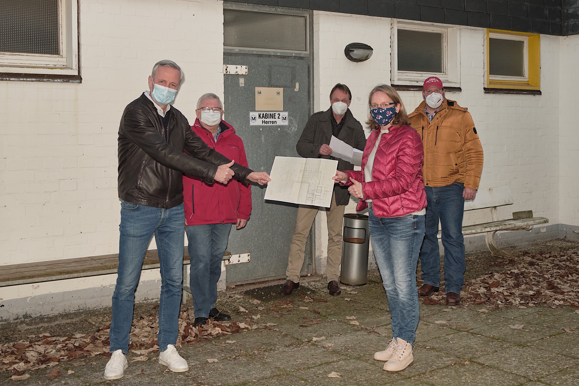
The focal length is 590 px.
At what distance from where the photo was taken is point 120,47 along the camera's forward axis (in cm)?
630

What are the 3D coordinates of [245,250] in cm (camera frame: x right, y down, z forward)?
(-55, 73, 736)

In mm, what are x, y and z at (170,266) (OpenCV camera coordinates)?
(-939, 577, 4613)

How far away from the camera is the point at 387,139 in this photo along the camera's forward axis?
4531mm

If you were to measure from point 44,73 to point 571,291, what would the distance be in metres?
6.37

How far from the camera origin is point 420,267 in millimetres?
8000

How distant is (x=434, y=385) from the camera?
14.1ft

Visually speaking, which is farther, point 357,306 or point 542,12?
point 542,12

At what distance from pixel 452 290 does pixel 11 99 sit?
501cm

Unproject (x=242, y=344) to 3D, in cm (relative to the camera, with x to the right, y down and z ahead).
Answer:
(-42, 136, 524)

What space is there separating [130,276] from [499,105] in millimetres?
7202

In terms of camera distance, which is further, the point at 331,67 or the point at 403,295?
the point at 331,67

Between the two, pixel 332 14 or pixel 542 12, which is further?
pixel 542 12

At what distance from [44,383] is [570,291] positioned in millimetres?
5741

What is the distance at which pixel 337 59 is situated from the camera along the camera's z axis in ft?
25.6

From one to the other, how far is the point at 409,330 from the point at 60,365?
2831mm

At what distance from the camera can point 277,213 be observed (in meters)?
7.55

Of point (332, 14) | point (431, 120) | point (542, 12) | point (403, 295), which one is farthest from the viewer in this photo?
point (542, 12)

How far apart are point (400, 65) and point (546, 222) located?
3572 mm

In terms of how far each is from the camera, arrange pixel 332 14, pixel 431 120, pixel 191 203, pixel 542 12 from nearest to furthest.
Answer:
pixel 191 203 < pixel 431 120 < pixel 332 14 < pixel 542 12

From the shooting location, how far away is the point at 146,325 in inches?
226

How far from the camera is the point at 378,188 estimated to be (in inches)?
172

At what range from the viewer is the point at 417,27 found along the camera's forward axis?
8.77m
